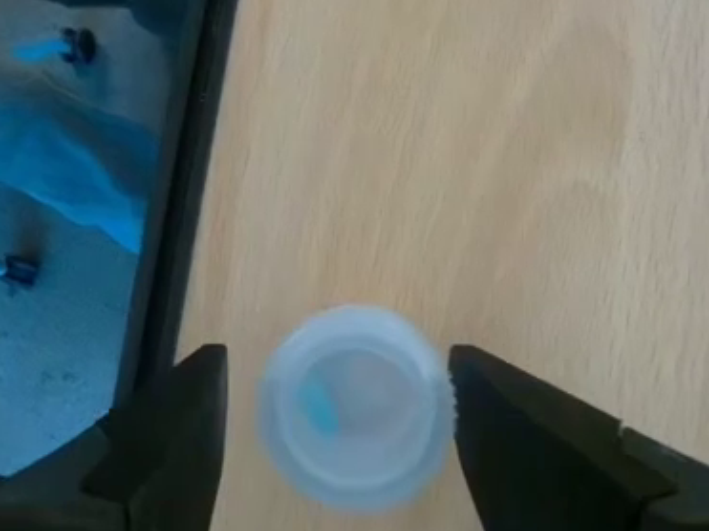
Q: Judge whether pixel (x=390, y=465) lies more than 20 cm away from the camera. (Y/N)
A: N.
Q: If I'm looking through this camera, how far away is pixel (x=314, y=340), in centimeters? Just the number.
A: 14.6
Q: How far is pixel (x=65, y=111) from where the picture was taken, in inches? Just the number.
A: 21.7
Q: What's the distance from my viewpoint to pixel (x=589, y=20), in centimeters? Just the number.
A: 16.3
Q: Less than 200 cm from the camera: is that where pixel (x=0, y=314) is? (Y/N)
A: Y.
